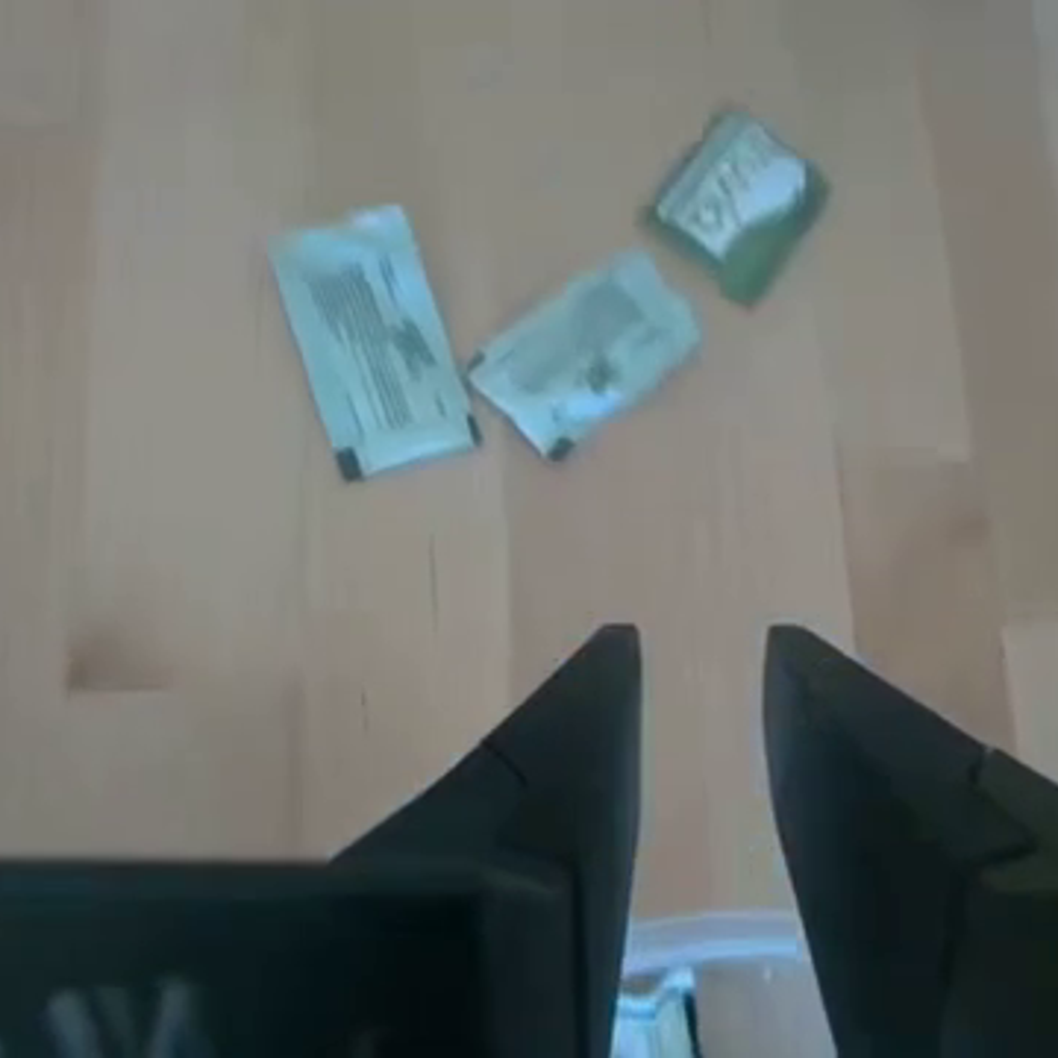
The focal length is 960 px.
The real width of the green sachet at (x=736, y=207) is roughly 4 cm.
